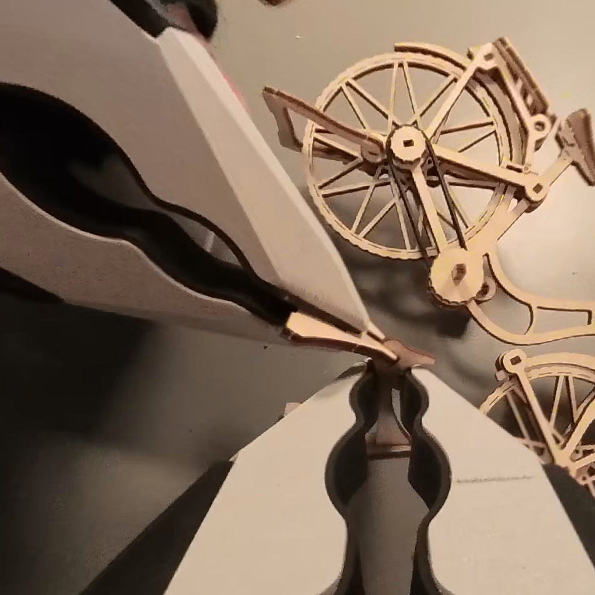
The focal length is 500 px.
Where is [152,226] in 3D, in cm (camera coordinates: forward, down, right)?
(12.1, -1.2, -2.9)

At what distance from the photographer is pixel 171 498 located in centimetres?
14.8

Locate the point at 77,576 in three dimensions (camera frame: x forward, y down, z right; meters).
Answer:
(0.137, 0.078, -0.059)

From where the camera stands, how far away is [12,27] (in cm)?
10.5

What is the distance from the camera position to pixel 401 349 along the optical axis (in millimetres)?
126

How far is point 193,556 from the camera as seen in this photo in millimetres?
74

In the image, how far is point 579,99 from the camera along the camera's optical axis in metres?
0.232

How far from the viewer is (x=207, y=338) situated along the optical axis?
173 mm

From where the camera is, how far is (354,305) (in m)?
0.117

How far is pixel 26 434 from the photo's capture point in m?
0.158

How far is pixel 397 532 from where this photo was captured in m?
0.141
